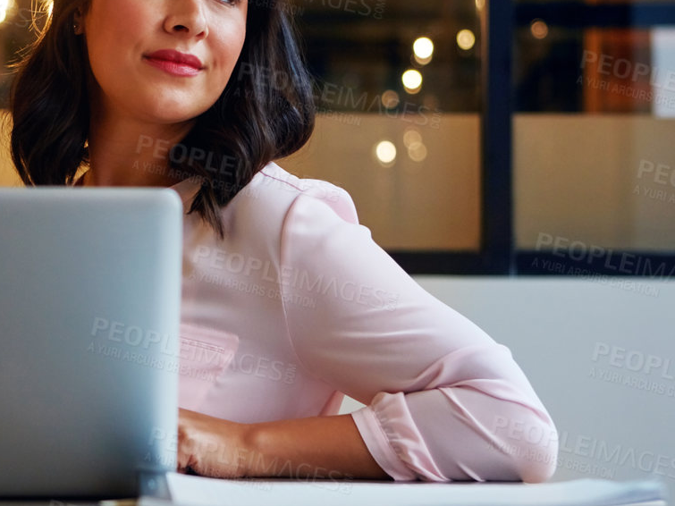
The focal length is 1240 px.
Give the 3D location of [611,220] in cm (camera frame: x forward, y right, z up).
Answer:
(378, 82, 10)

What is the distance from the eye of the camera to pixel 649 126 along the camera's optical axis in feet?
12.3

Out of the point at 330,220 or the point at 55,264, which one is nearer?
the point at 55,264

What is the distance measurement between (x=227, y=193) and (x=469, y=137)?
8.28 feet

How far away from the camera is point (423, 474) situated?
46.9 inches

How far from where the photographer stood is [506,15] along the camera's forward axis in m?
3.22

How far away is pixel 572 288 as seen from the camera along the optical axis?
10.4 ft

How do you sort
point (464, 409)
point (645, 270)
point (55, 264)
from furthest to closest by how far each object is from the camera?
point (645, 270) → point (464, 409) → point (55, 264)

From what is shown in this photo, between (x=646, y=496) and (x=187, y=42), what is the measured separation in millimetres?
786

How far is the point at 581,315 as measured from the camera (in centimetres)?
315

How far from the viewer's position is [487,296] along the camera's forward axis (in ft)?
10.4

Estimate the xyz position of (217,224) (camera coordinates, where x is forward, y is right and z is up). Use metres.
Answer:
(1.34, -0.13, 0.03)

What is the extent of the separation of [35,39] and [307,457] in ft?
2.55

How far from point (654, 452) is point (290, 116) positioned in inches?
77.9

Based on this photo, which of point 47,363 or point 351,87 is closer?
point 47,363

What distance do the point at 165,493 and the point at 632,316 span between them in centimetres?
249

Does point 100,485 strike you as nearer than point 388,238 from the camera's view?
Yes

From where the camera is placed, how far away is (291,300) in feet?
4.34

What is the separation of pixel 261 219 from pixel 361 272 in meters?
0.13

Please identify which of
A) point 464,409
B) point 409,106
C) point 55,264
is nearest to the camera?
point 55,264

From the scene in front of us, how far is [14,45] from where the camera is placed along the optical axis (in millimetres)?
5982

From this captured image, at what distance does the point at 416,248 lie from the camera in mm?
3935

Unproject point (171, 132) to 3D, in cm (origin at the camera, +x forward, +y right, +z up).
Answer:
(151, -20, 15)
